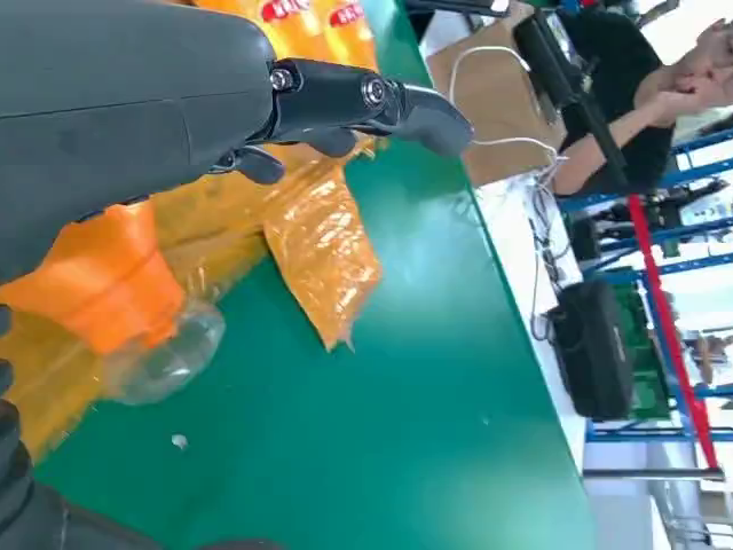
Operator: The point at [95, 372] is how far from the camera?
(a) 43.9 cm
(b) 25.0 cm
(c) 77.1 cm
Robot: (b)
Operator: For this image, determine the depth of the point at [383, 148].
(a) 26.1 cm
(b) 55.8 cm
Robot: (b)
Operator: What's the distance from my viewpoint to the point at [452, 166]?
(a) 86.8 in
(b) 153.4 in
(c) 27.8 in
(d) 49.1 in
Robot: (c)
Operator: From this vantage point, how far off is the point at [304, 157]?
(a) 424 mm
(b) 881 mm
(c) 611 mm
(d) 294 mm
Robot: (a)
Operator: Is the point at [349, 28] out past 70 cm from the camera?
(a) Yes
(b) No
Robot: (b)
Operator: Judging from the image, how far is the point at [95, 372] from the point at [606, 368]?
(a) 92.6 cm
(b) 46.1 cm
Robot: (a)
